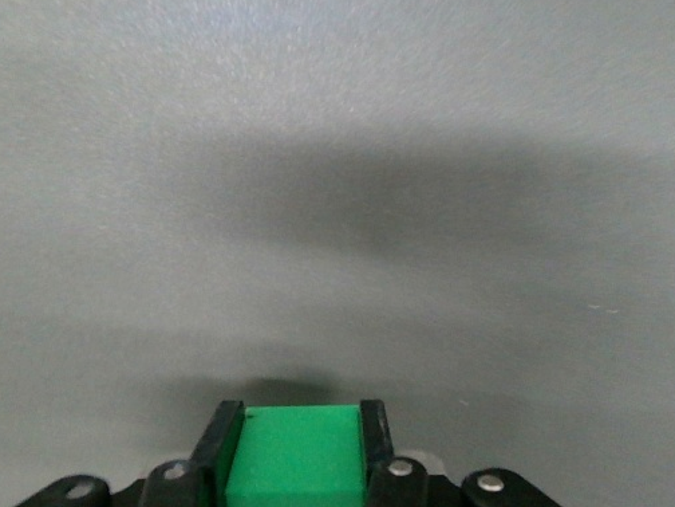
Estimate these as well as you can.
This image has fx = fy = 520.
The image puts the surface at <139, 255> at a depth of 160 mm.
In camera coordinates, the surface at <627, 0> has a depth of 134 mm.
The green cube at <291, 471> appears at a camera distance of 135 mm.
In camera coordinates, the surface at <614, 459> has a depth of 177 mm.
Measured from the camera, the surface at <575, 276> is 158 mm away.
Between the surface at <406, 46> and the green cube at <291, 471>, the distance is 117 mm.
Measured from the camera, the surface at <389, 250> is 157 mm away.
